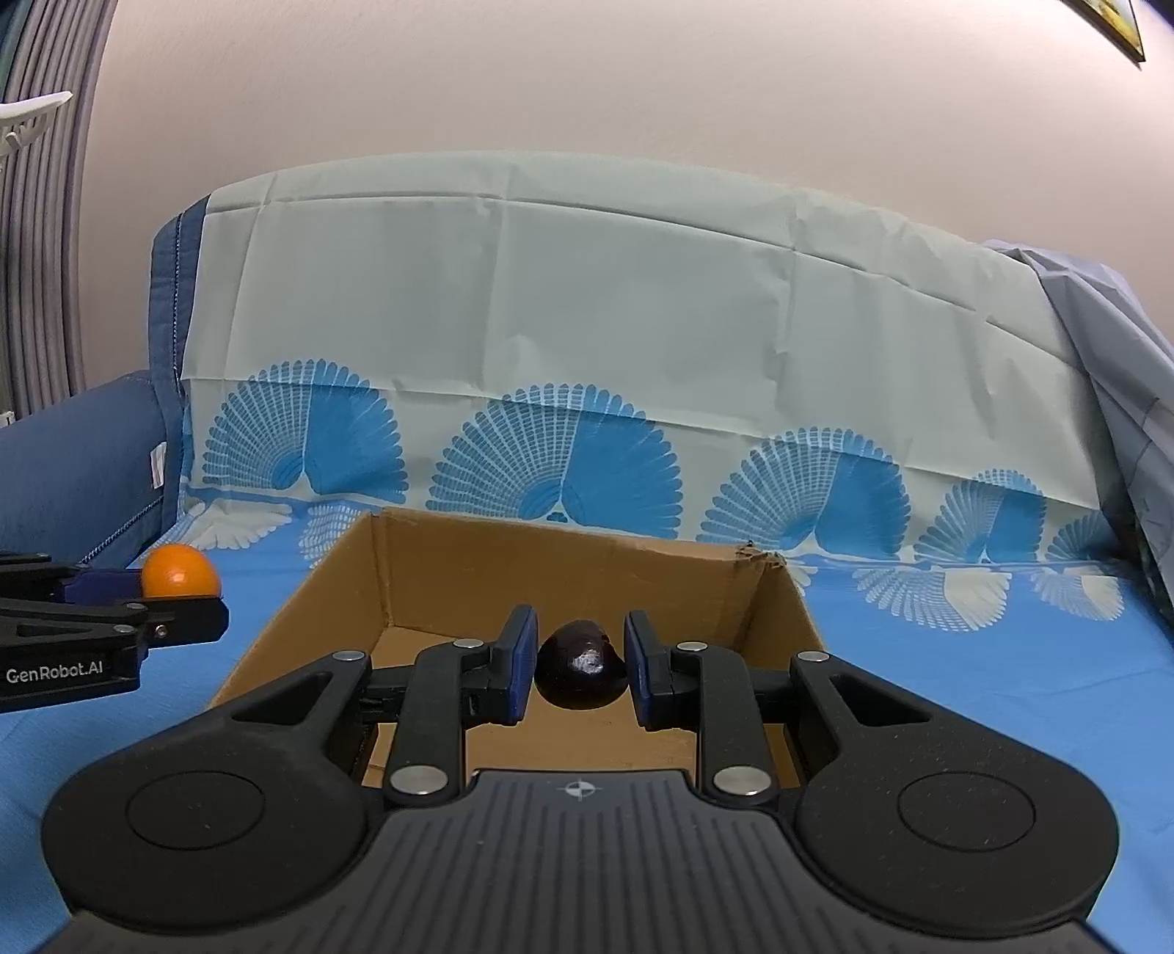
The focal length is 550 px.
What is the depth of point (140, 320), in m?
0.704
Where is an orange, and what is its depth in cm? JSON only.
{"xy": [180, 573], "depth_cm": 18.0}
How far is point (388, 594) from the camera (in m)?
0.387
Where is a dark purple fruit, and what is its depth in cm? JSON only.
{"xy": [582, 665], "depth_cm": 12.5}
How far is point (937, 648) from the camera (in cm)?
45.0
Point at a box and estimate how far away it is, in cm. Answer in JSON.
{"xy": [558, 573], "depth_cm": 37.0}
